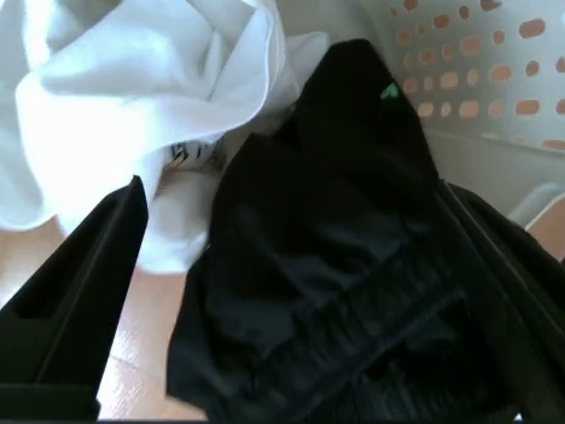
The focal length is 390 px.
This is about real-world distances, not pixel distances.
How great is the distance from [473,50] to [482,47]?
11mm

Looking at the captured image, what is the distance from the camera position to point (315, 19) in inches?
21.53

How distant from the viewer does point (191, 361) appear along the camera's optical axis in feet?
0.83

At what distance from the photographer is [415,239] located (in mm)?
229

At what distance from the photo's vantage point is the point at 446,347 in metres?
0.24

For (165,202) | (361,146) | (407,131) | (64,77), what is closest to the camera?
(64,77)

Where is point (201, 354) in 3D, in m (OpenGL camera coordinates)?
(-0.053, -0.092, -0.251)

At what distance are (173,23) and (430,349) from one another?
25.5 centimetres

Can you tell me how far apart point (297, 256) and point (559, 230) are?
0.73 meters

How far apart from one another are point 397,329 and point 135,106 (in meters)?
0.19

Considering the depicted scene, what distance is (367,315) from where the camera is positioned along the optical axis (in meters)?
0.23

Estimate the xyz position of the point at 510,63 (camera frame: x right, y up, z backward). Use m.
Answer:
(0.226, 0.148, -0.401)

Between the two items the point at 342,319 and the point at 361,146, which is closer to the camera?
the point at 342,319

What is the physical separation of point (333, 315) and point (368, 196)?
95 millimetres

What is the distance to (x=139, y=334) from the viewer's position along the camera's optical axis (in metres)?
0.60

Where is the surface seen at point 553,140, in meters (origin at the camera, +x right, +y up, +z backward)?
(0.243, 0.064, -0.364)

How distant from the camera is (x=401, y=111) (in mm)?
499

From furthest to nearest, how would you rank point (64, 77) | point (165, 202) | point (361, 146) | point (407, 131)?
1. point (407, 131)
2. point (361, 146)
3. point (165, 202)
4. point (64, 77)

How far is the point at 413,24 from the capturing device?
496mm

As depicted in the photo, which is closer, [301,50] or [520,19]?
[520,19]

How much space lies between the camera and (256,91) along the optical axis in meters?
0.25

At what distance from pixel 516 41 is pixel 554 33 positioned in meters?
0.04
